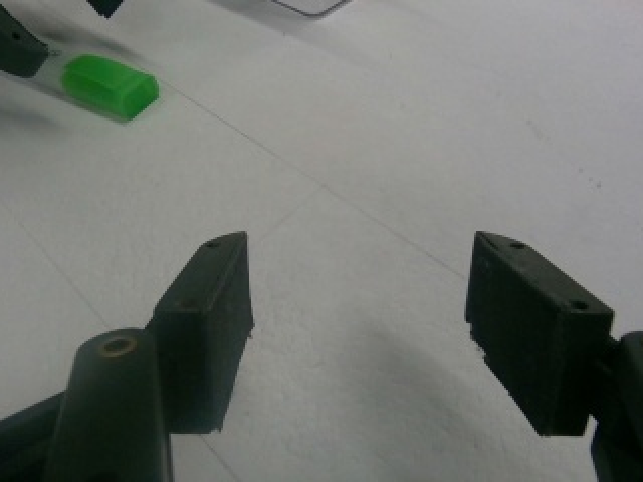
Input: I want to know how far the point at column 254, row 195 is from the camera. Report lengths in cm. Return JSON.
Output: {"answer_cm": 17.7}
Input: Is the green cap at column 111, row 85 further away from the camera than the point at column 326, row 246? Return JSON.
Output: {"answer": true}
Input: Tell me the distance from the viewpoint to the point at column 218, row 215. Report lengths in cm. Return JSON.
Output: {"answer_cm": 17.2}
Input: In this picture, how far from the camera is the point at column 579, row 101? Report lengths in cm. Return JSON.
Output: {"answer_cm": 20.2}
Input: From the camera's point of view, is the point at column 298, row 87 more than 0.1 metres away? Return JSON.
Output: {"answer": true}
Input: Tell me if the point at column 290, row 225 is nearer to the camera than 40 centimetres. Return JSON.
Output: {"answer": true}
